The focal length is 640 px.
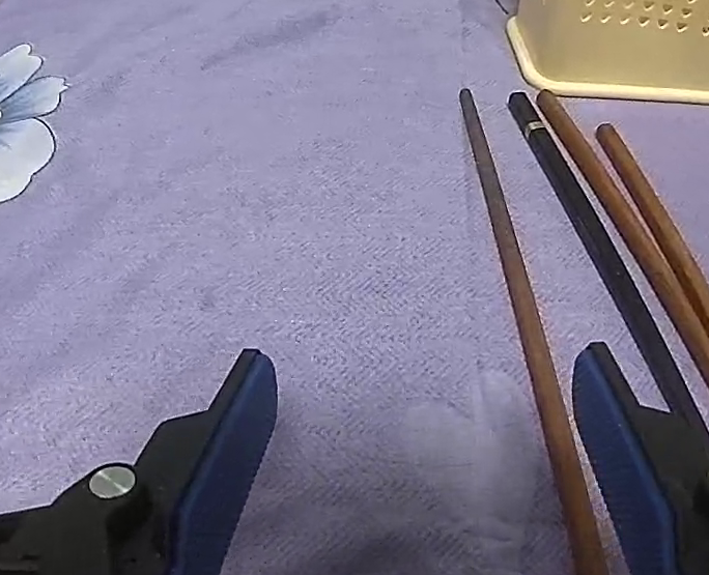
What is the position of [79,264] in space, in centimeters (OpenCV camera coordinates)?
(-8.7, -0.5, 18.8)

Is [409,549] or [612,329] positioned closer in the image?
[409,549]

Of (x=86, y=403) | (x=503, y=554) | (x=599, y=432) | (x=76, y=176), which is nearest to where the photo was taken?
(x=599, y=432)

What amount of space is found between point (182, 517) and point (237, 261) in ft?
0.402

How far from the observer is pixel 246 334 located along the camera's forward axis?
0.176m

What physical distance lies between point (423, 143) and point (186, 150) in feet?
0.282

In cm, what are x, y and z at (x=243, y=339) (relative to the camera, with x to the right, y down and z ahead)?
(-3.1, 1.5, 17.5)

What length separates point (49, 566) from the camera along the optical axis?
63mm

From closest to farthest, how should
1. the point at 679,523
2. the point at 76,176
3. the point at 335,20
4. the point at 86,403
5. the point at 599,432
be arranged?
the point at 679,523, the point at 599,432, the point at 86,403, the point at 76,176, the point at 335,20

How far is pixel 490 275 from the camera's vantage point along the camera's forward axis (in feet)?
0.624

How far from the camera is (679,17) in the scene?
21.5 cm

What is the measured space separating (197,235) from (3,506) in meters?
0.102

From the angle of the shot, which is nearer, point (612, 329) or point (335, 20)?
point (612, 329)

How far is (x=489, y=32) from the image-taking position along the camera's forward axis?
274 mm

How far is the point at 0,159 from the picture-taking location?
0.704 feet

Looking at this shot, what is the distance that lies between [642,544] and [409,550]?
0.075 meters

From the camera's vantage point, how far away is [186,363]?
0.556 feet

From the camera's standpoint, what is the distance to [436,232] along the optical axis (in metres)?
0.200

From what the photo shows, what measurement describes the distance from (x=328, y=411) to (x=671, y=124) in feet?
0.614

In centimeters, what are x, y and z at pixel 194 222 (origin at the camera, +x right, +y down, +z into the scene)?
(-5.2, -2.0, 20.0)

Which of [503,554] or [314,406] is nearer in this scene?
[503,554]

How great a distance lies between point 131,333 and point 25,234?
59 mm

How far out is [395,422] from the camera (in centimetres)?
16.1
